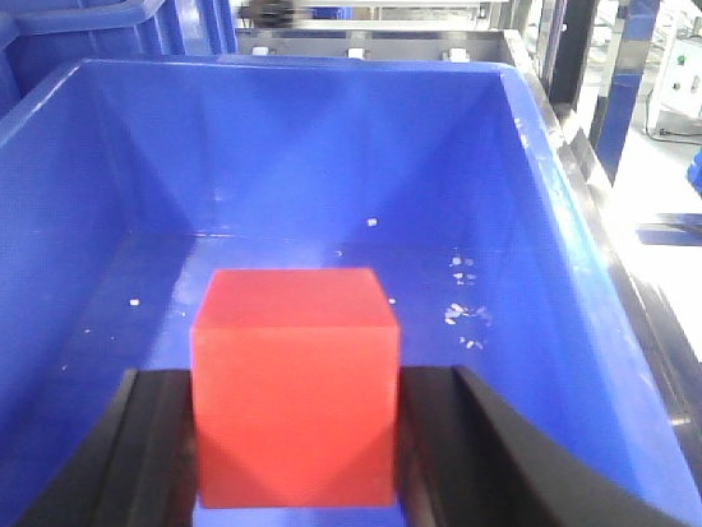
width across the red block at (295, 383) = 34mm
distance from camera to the red block at (295, 383) = 105mm
